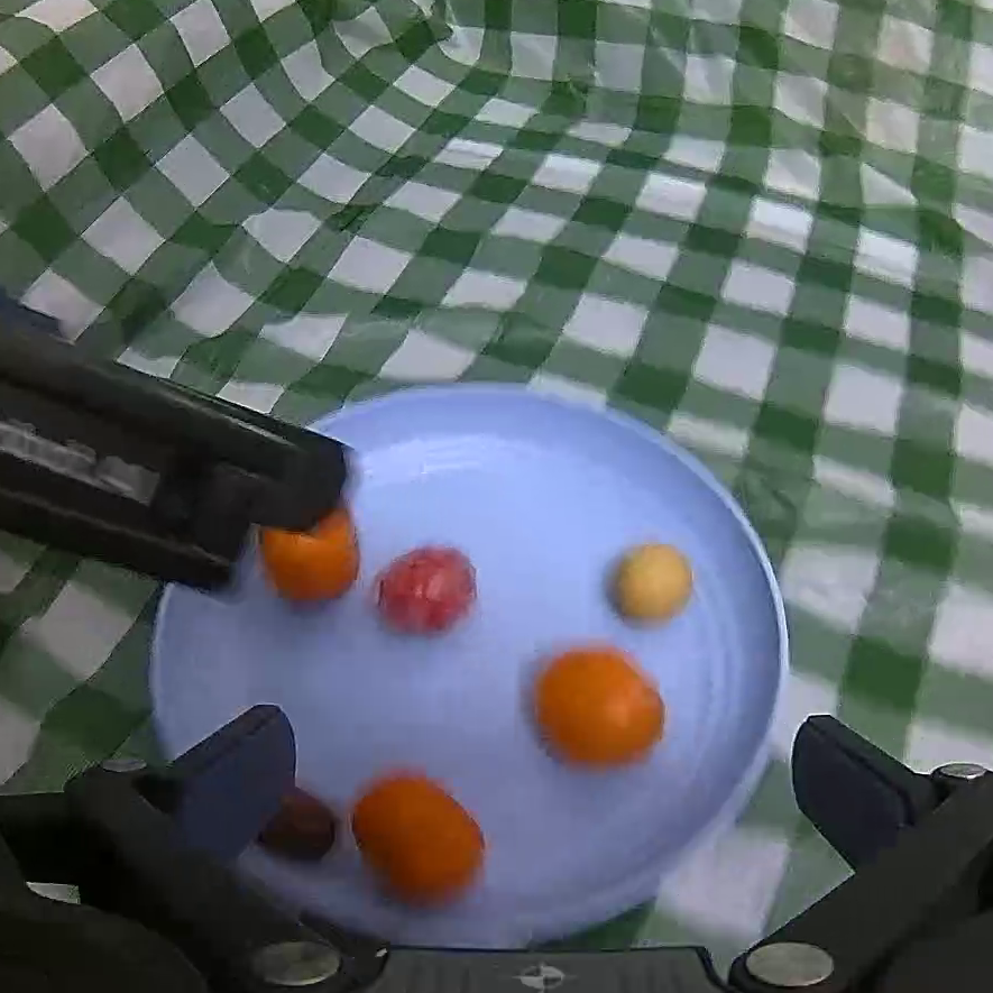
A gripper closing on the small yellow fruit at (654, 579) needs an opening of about 0.026 meters.
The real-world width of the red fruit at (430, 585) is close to 0.032 meters.
